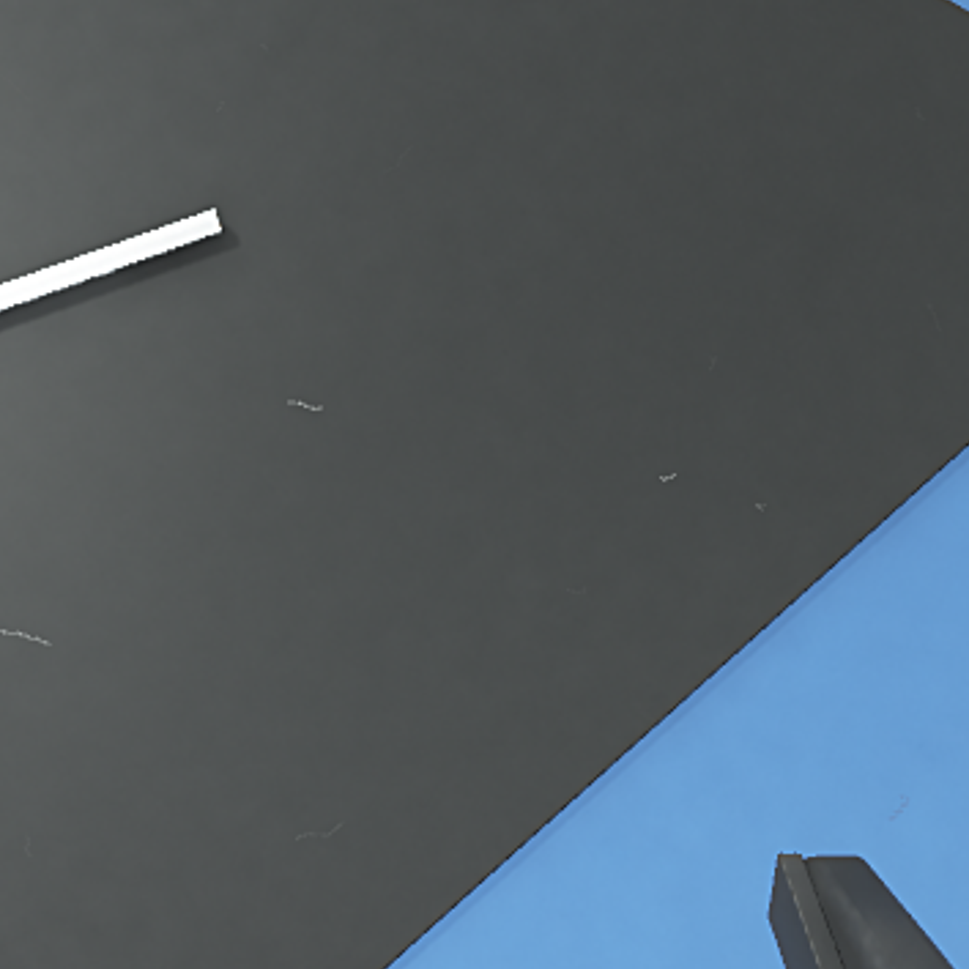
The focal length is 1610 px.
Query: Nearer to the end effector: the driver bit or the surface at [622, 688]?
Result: That's the surface at [622, 688].
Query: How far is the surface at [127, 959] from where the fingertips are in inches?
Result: It measures 2.7 inches.
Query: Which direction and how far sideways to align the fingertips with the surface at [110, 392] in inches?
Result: Approximately 0.8 inches left.
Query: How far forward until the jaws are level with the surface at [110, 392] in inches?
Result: Estimated 4.4 inches.
